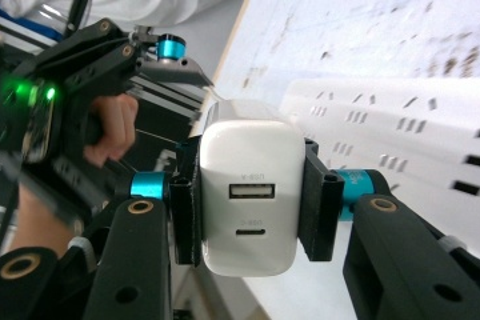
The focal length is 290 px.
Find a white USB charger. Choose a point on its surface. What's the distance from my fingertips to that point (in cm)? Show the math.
Where the fingertips would meet: pixel (238, 176), depth ≈ 11.2 cm
White USB charger: pixel (252, 154), depth ≈ 8.9 cm
Forward = object depth - fingertip depth = 8.9 - 11.2 = -2.3 cm
Right of the fingertips ≈ 0.2 cm
Down from the fingertips ≈ -0.8 cm
Distance = sqrt(forward^2 + right^2 + down^2) = sqrt((-2.3)^2 + 0.2^2 + (-0.8)^2) = 2.4 cm
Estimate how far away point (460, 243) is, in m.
0.07
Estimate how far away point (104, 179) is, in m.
0.17
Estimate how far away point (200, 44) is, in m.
1.12
